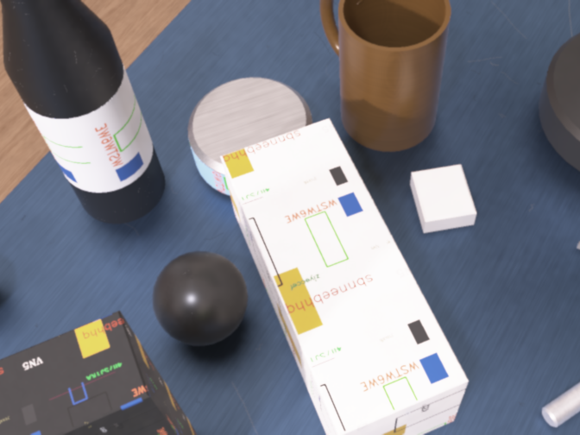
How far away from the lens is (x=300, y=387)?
1.547ft

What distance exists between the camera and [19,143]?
5.489ft

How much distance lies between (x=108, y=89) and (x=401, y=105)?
0.188m

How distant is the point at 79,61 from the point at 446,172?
245mm

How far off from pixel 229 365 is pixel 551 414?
19.2 cm

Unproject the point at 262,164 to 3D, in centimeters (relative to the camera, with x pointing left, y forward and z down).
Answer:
(1.6, 47.0, -3.2)

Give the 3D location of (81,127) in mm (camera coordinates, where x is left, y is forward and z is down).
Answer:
(117, 449, -51)

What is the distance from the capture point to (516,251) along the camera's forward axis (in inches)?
19.97

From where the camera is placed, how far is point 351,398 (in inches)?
15.46

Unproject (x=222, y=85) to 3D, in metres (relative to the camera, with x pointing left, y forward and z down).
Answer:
(0.047, 0.551, -0.092)

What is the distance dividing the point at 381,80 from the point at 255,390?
8.11 inches

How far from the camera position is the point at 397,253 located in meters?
0.433

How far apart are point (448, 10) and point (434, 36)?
0.024 meters

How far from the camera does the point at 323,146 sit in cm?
47.3

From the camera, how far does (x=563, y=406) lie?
0.441 meters

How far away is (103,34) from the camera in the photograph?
1.408 ft

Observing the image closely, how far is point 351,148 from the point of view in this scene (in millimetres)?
559
